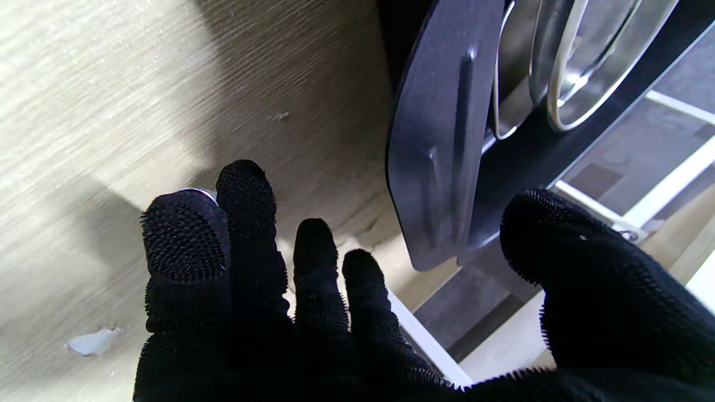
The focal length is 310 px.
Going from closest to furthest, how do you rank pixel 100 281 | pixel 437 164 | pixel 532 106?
pixel 437 164
pixel 100 281
pixel 532 106

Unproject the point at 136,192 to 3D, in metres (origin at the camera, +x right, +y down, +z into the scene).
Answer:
(-0.070, -0.003, 0.101)

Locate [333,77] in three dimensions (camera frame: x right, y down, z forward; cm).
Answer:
(-0.6, -5.0, 12.2)

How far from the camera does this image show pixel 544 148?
0.242 metres

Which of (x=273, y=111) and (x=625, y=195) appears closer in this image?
(x=273, y=111)

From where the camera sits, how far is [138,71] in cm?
8.2

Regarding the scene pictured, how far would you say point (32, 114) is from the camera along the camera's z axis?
2.89 inches

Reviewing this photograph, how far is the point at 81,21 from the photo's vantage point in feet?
0.227

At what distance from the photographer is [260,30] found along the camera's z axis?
0.095 m

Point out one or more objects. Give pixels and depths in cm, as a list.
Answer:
- small white chip [92, 341]: 12.7 cm

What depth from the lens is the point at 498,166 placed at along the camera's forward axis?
24.4 centimetres

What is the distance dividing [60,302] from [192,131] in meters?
0.078

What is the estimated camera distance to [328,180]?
0.159 m

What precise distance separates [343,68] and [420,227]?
0.230 ft

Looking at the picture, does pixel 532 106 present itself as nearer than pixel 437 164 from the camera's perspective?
No

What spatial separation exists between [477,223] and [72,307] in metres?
0.225

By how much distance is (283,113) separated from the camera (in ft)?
0.385

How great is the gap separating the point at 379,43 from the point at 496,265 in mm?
474
